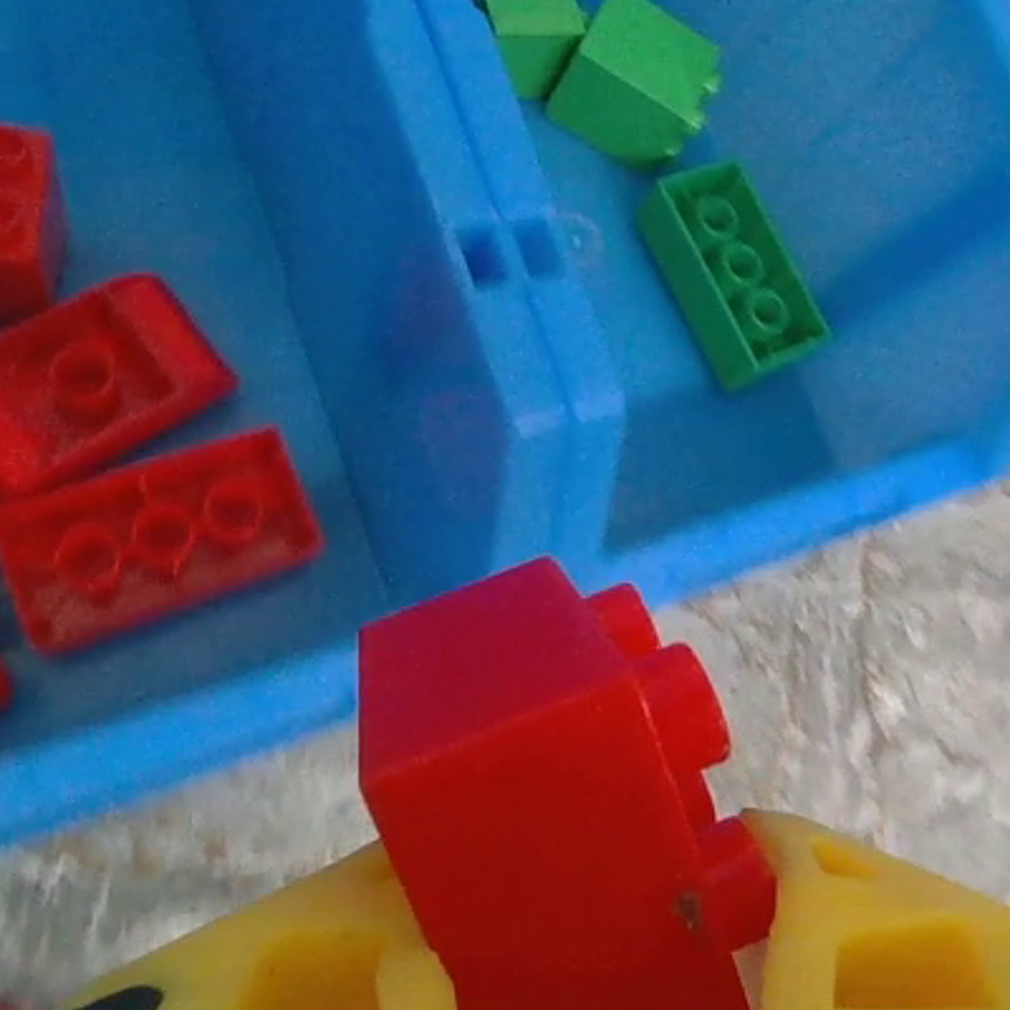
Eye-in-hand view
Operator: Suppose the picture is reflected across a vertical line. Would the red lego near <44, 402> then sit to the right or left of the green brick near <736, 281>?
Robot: right
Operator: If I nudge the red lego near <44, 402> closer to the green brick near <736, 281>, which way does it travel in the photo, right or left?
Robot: right
